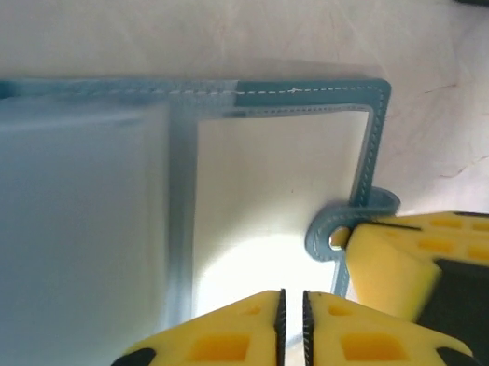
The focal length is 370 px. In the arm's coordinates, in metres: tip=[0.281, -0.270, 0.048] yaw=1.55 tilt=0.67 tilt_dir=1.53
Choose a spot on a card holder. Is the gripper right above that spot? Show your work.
Card holder: at (161, 200)
Spot straight below the gripper: (232, 250)
Error right in the image ≈ -0.019 m
Error up in the image ≈ 0.026 m
Image right, in the arm's axes = (cos(yaw), sin(yaw)) = (cos(1.55), sin(1.55)) = (0.021, 1.000)
Image up, in the arm's axes = (-sin(yaw), cos(yaw)) = (-1.000, 0.021)
Move = error right * image right + error up * image up = -0.019 * (0.021, 1.000) + 0.026 * (-1.000, 0.021) = (-0.026, -0.018) m
Target = tip + move = (0.281, -0.270) + (-0.026, -0.018) = (0.255, -0.288) m
Length of the move = sqrt((-0.026)^2 + (-0.018)^2) = 0.032 m
Lined up (within 0.02 m)? 0.032 >= 0.02, so no
